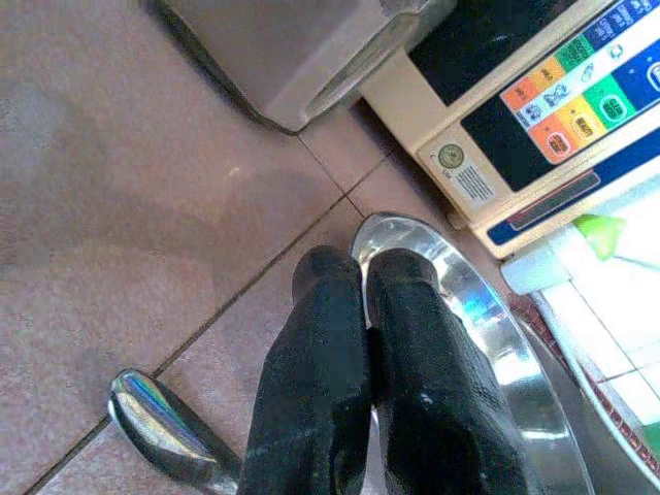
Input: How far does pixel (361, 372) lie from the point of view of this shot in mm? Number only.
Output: 61
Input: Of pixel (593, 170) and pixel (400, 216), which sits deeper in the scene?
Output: pixel (593, 170)
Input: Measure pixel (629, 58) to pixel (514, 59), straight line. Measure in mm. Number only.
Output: 69
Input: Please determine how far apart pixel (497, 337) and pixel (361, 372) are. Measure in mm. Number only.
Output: 233
